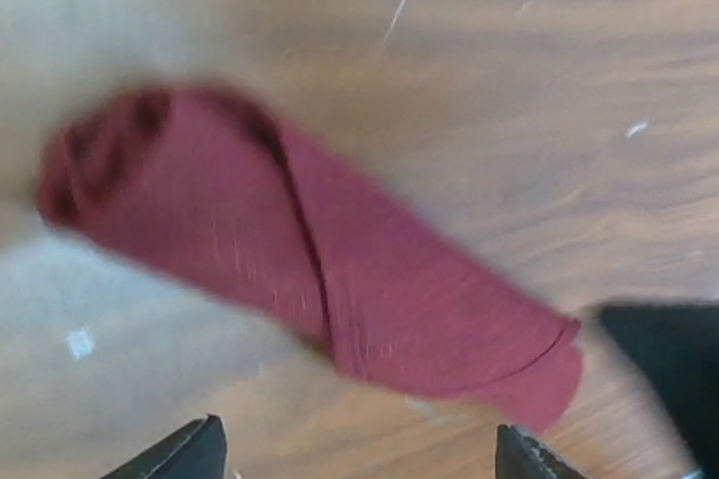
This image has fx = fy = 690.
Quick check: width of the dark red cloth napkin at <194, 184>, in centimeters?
5.5 cm
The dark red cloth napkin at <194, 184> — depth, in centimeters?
18.6 cm
